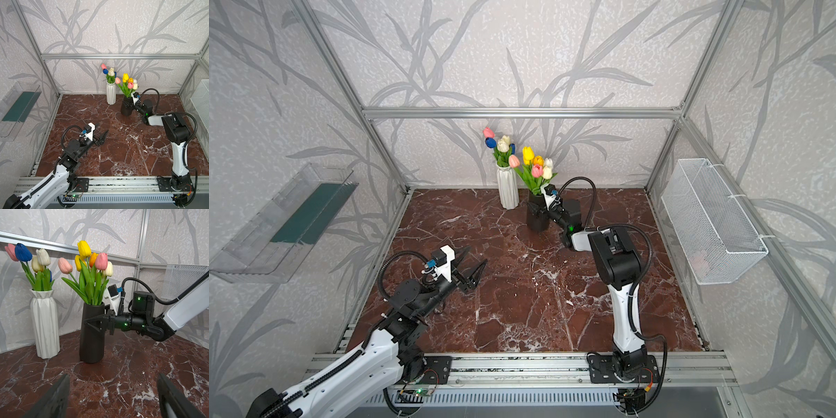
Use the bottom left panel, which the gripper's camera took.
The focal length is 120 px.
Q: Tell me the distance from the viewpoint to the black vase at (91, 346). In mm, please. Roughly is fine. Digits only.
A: 427
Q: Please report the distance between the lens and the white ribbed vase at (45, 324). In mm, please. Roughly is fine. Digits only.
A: 420
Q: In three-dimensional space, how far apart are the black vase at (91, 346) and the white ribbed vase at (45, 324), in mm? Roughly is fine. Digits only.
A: 174
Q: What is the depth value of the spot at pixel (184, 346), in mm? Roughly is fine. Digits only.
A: 576
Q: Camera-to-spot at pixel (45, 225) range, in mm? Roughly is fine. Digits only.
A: 486
